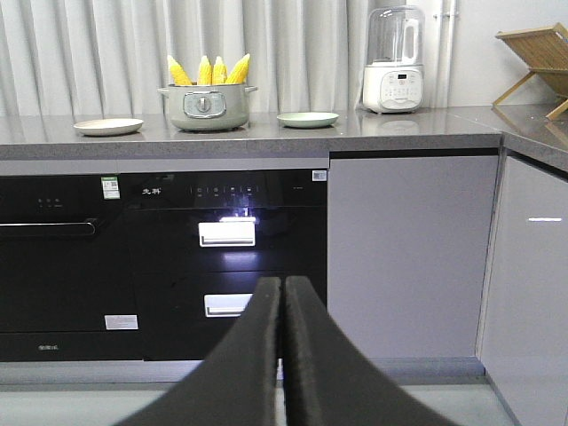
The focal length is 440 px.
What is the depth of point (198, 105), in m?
1.246
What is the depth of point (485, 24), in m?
1.671
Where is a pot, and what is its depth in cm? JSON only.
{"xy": [217, 106], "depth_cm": 125.6}
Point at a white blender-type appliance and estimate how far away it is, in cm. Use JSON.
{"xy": [393, 80], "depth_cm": 153.9}
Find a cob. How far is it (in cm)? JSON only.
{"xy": [176, 70], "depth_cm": 134.2}
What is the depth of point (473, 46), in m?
1.698
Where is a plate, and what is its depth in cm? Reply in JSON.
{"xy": [107, 126], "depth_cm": 135.5}
